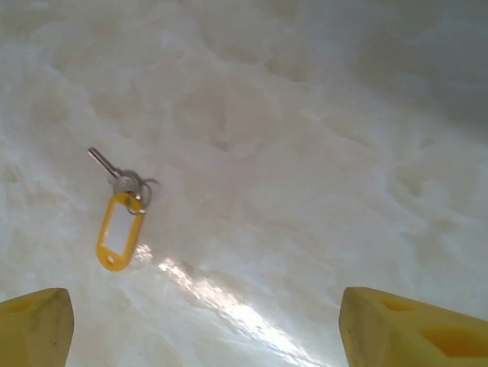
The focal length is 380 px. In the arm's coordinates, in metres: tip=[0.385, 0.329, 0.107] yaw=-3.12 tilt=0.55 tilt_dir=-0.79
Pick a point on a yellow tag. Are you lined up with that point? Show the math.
Yellow tag: at (116, 245)
Spot straight below the gripper: (281, 227)
Error right in the image ≈ -0.093 m
Error up in the image ≈ -0.018 m
Image right, in the arm's axes = (cos(yaw), sin(yaw)) = (cos(-3.12), sin(-3.12)) = (-1.000, -0.022)
Image up, in the arm's axes = (-sin(yaw), cos(yaw)) = (0.022, -1.000)
Move = error right * image right + error up * image up = -0.093 * (-1.000, -0.022) + (-0.018) * (0.022, -1.000) = (0.093, 0.020) m
Goal = tip + move = (0.385, 0.329) + (0.093, 0.020) = (0.478, 0.349) m
Distance to move = sqrt(0.093^2 + 0.020^2) = 0.095 m
Lined up (within 0.02 m)? 0.095 >= 0.02, so no
